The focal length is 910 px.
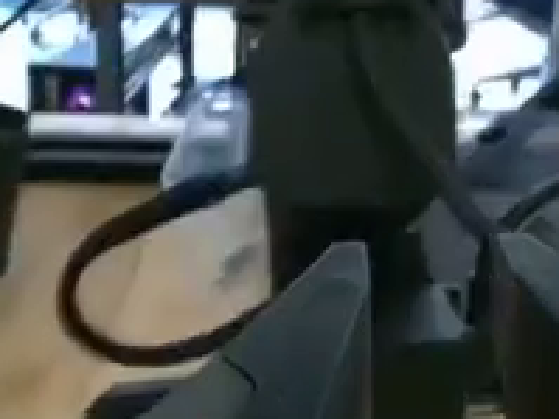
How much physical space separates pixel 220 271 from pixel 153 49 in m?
2.712

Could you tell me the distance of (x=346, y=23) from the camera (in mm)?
255

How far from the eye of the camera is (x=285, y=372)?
73 mm

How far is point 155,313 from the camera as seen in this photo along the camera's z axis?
0.571 m

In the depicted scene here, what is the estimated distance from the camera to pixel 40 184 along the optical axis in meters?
0.763

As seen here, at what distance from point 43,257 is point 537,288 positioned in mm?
581

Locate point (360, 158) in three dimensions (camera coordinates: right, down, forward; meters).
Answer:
(0.023, -0.014, 0.250)

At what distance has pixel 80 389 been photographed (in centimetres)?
49.3

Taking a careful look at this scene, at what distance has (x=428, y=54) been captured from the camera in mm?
259

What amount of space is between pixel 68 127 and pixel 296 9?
634mm

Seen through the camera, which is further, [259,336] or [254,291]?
[254,291]

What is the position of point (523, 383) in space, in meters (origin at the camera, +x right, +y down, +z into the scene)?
(0.024, 0.017, 0.090)

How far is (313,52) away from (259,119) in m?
0.025

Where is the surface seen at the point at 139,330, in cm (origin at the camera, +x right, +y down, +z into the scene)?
(-8.1, 6.9, 55.2)

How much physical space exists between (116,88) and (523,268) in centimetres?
207.7

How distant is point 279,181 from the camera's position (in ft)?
0.818

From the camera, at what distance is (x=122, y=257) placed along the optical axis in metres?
0.642

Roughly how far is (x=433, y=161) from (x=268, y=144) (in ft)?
0.151

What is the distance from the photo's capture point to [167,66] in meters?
3.365
